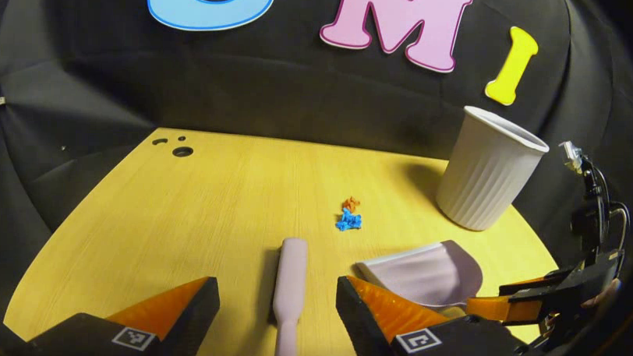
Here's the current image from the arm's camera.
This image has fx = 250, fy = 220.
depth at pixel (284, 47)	46.2 centimetres.
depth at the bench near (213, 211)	39.3 centimetres.
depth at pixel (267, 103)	57.3 centimetres.
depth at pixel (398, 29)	43.8 centimetres.
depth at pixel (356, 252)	38.3 centimetres.
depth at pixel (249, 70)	49.4 centimetres.
